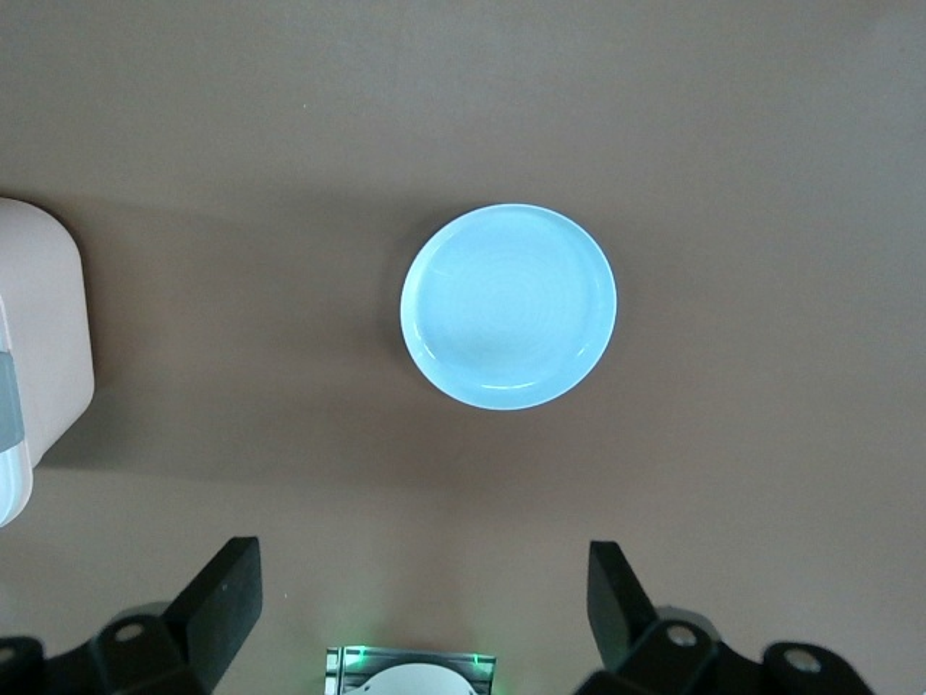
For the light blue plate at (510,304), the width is 18.6 cm.
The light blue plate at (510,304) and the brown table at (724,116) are 22.7 cm apart.
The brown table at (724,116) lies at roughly 44.2 cm from the camera.
